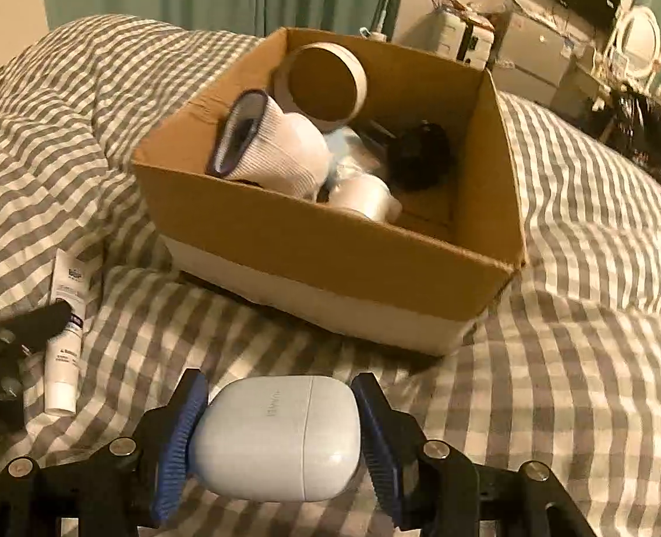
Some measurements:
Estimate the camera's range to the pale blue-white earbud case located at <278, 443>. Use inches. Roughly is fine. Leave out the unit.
3
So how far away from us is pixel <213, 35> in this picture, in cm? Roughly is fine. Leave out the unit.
47
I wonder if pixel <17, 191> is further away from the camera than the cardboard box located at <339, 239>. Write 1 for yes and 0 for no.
1
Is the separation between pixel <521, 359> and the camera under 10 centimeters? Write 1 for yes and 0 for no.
0
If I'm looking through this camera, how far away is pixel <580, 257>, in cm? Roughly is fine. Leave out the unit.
22
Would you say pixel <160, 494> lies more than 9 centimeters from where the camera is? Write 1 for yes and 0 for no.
0
